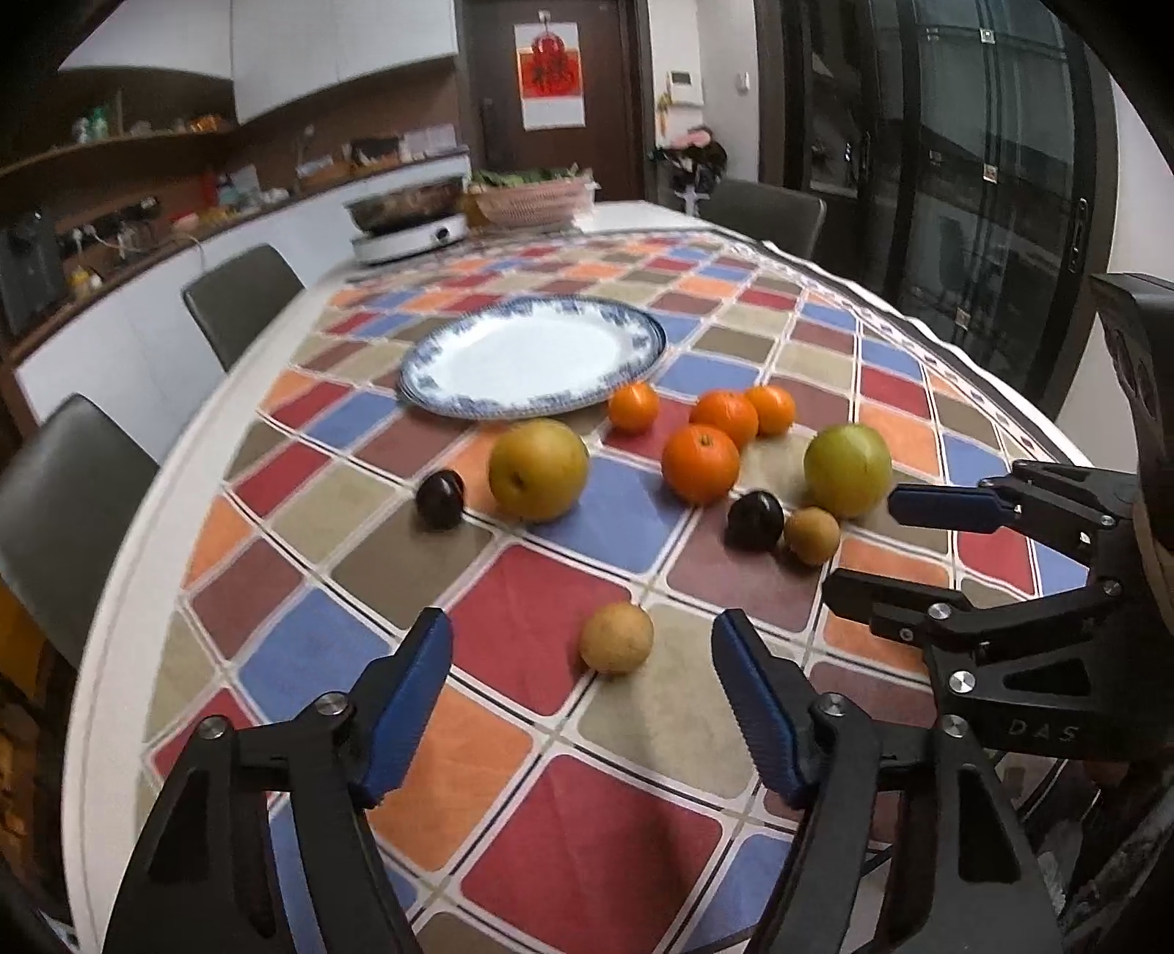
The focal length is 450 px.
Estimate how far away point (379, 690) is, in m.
0.080
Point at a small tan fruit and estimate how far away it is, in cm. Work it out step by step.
Location: (617, 637)
Opposite edges: (579, 639), (654, 639)
Apparent size = 654 - 579 = 75 px
Physical size ~ 2.7 cm
Depth = focal length * physical size / apparent size = 450 * 2.7 / 75 = 16.2 cm
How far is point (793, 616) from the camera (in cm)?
17.5
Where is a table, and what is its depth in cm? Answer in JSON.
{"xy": [624, 830], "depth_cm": 12.1}
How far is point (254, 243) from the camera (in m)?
1.141
